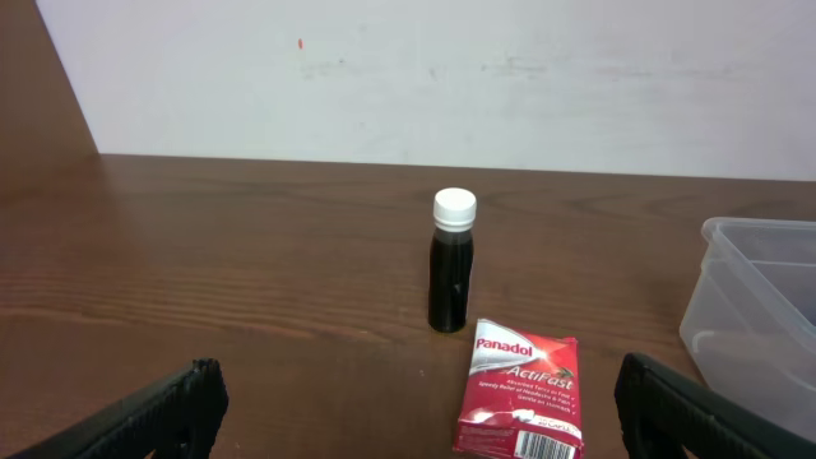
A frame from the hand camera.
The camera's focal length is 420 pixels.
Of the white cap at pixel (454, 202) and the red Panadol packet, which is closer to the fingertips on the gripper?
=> The red Panadol packet.
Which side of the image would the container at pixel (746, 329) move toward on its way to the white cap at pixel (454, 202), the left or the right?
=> Left.
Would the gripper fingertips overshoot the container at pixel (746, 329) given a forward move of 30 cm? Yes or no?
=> Yes.
